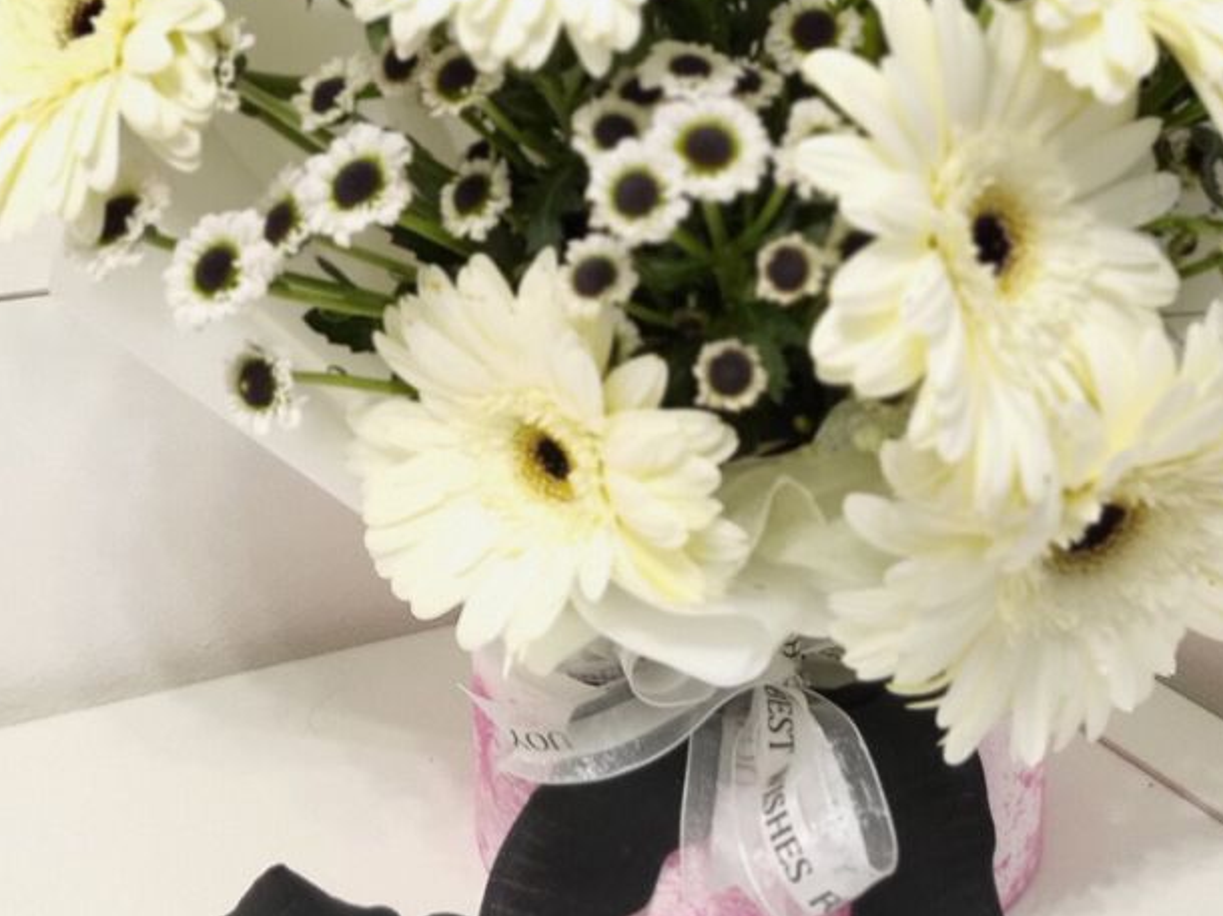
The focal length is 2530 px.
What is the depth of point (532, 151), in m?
0.521
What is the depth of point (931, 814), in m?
0.569
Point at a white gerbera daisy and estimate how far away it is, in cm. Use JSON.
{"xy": [977, 229], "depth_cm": 48.9}
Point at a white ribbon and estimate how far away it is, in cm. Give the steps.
Pixel: (736, 782)
Edges: (490, 672), (895, 846)
Span in pixels = √((895 − 490)² + (846 − 672)²) = 441 px
Real span ≈ 9.8 cm
Distance = focal length × real span / span in pixels = 2530 × 9.8 / 441 = 56.2 cm
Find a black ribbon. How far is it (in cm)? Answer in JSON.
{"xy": [616, 876], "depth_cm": 57.3}
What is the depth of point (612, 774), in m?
0.568
